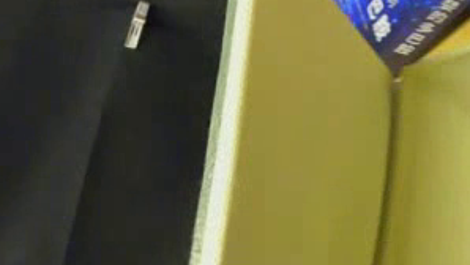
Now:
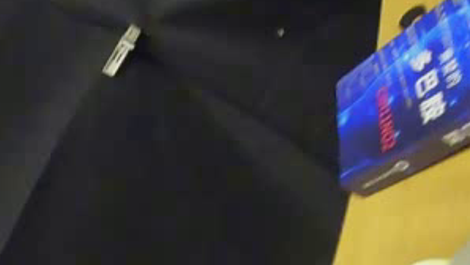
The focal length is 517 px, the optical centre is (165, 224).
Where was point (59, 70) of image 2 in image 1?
[88, 53]
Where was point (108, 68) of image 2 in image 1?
[129, 42]
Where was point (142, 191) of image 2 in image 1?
[188, 144]
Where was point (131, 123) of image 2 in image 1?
[164, 83]
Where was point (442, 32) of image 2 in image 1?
out of view
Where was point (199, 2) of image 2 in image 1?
out of view
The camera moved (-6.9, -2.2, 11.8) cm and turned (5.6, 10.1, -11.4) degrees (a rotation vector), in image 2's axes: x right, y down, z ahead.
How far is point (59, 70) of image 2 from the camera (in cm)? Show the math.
Match in image 1: (88, 53)
Lens distortion: too large to triangulate
Estimated depth ≈ 85.6 cm
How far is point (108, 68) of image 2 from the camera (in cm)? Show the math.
Match in image 1: (129, 42)
Lens distortion: too large to triangulate
Estimated depth ≈ 89.0 cm
